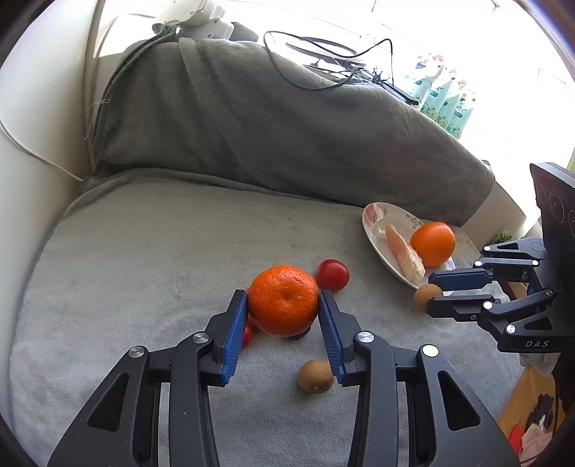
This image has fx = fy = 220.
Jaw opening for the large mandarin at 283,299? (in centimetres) 3.7 centimetres
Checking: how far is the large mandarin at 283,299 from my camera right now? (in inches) 4.2 inches
